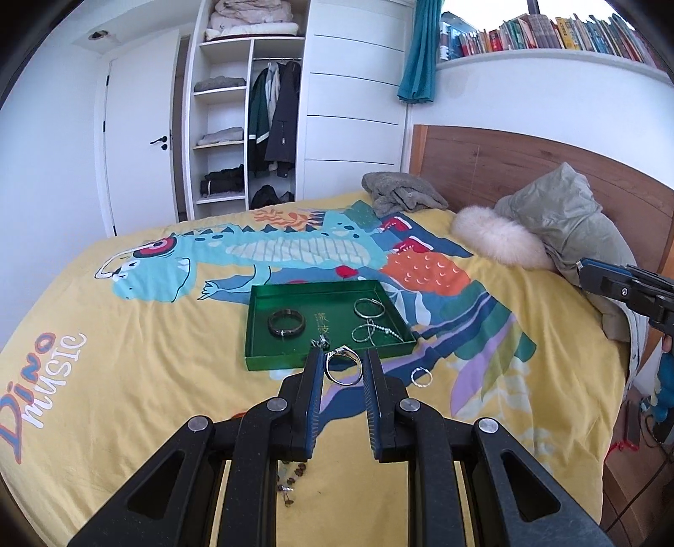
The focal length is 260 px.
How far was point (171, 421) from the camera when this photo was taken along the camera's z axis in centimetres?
29.2

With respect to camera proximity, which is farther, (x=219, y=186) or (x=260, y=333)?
(x=219, y=186)

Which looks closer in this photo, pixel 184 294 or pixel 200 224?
pixel 184 294

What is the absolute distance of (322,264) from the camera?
0.714 m

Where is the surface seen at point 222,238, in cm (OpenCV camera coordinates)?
(-43.8, -17.7, 86.3)

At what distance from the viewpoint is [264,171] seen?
5.431 feet

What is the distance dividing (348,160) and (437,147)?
60.4 cm

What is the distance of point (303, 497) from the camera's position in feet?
0.786

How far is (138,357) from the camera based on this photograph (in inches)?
14.85

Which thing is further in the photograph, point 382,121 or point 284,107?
point 382,121

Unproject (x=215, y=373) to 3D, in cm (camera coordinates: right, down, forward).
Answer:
(-21.8, 14.8, 38.7)

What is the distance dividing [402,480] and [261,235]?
0.847 m

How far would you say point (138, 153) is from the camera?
1.383 metres

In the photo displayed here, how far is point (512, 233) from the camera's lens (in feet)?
1.857

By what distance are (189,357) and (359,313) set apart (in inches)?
14.15

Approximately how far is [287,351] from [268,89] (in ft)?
5.487

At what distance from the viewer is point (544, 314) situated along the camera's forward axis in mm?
408

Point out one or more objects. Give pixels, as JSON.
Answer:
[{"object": "bead bracelet", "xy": [293, 471]}]
